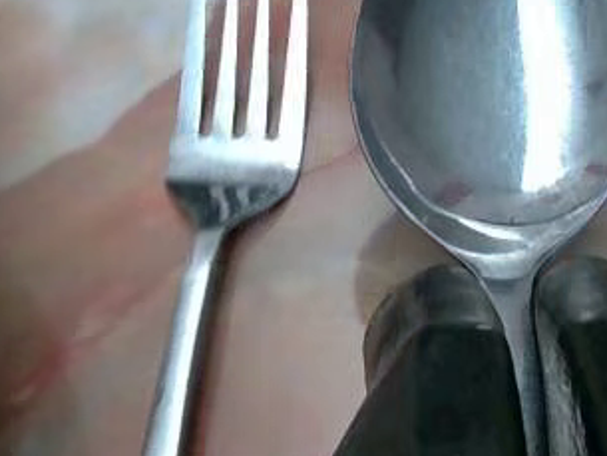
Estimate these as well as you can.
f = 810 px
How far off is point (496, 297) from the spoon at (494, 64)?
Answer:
Roughly 3.4 cm.
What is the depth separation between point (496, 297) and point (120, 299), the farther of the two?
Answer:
Roughly 2.6 cm.
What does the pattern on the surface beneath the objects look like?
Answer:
It has a marble-like pattern with reddish veins and pale patches.
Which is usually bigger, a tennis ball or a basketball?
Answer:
A basketball
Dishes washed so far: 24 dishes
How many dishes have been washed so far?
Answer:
24 dishes have been washed so far.
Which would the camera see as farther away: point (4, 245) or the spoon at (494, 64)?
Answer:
Point (4, 245).
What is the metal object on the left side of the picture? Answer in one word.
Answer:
Fork
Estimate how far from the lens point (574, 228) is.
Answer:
Roughly 11.2 cm.
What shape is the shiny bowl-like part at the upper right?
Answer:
Oval and rounded
